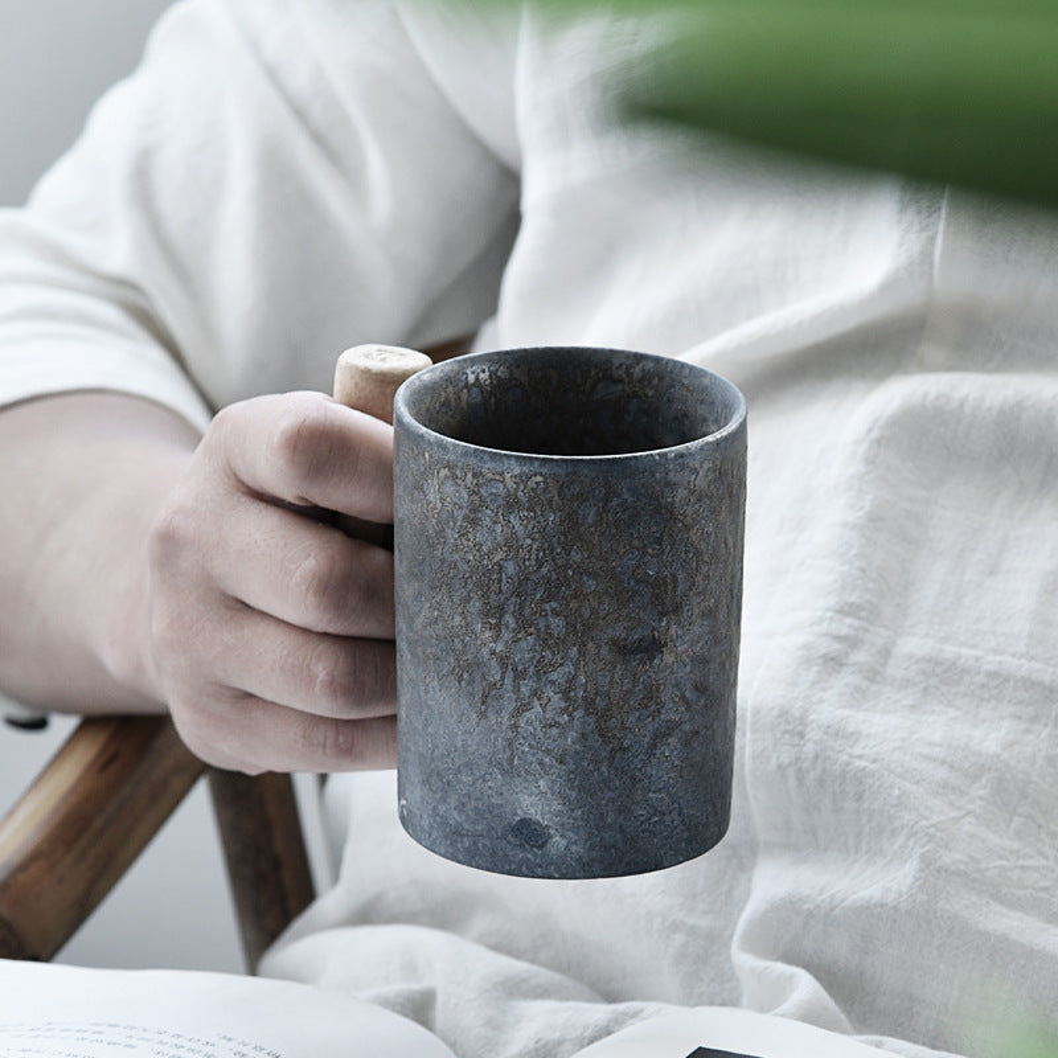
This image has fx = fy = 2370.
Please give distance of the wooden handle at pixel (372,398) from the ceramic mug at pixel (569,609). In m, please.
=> 0.102
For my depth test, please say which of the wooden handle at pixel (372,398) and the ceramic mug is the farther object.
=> wooden handle
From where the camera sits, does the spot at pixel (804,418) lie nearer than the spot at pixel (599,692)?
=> nope
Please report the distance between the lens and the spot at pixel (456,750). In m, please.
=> 0.523
